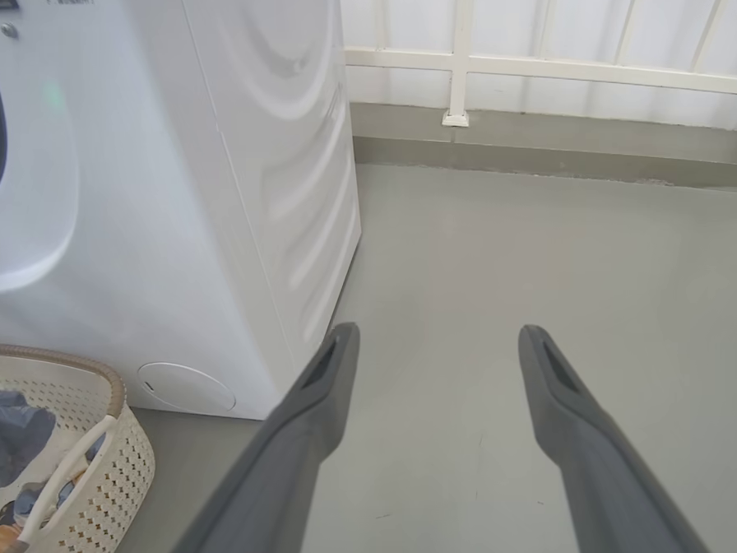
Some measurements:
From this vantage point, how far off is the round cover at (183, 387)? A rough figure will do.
46 cm from the camera.
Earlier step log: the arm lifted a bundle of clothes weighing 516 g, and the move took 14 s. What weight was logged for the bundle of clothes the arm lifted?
The logged weight was 516 g.
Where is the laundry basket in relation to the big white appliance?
The basket is on the floor in front of the white appliance.
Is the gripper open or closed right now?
The gripper is open, with a clear gap between its two fingers.
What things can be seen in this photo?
There is a white washing machine, a woven-look basket with clothes, a pale railing, a grey floor and two grey gripper fingers.
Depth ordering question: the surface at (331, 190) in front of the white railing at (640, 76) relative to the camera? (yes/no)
yes
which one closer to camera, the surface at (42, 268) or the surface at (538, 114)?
That would be the surface at (42, 268).
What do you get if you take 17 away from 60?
Taking 17 away from 60 leaves 43.
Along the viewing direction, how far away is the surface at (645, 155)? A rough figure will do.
I'd say 82 cm.
